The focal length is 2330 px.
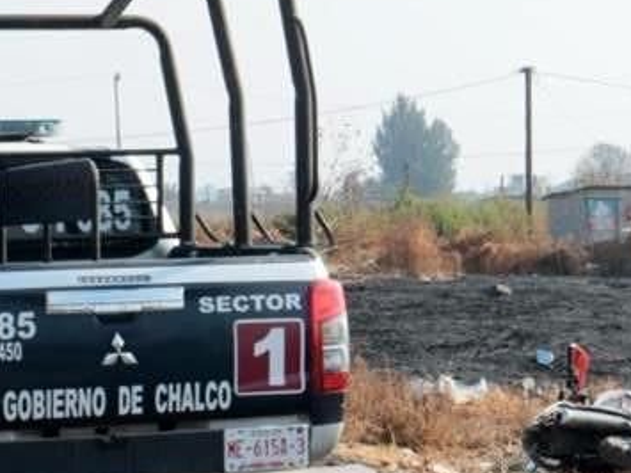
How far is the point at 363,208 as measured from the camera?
69.5m

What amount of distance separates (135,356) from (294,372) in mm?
707

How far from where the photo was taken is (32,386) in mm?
9125

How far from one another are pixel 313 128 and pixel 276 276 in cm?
90

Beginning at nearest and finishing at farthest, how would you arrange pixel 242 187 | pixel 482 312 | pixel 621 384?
pixel 242 187, pixel 621 384, pixel 482 312

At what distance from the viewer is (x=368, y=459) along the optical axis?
55.5 feet

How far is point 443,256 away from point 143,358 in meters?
49.1

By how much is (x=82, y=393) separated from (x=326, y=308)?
1.11 m

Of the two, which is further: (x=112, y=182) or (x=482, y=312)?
(x=482, y=312)

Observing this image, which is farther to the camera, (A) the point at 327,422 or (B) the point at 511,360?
(B) the point at 511,360

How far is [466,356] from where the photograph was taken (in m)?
28.9

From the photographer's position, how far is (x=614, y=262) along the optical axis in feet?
187

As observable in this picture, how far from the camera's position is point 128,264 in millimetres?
9451

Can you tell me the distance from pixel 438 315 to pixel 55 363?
27.2 meters

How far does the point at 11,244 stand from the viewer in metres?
11.5

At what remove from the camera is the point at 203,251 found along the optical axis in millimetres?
11554

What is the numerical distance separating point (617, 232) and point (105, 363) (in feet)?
192

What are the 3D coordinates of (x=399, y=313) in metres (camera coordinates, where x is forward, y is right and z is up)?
(36.79, 1.32, -1.22)

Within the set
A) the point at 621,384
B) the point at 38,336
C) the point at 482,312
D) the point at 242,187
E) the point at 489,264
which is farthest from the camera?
the point at 489,264

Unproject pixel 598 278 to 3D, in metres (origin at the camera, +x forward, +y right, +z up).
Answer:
(53.63, 6.52, -0.97)

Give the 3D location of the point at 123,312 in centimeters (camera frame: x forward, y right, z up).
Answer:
(928, -76, -30)

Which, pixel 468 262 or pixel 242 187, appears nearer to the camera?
pixel 242 187

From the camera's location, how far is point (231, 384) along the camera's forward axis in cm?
948
